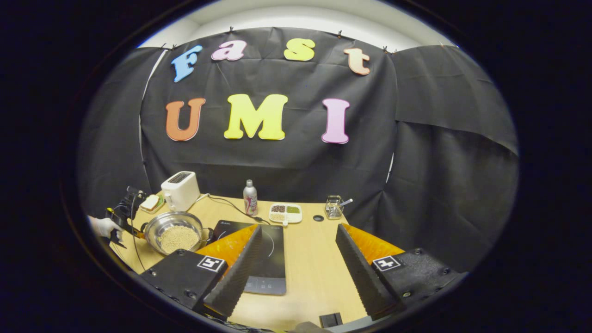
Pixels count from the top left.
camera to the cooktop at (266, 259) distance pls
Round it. About 0.37 m
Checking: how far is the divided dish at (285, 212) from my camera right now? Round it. About 0.70 m
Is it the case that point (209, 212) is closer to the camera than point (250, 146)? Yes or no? Yes
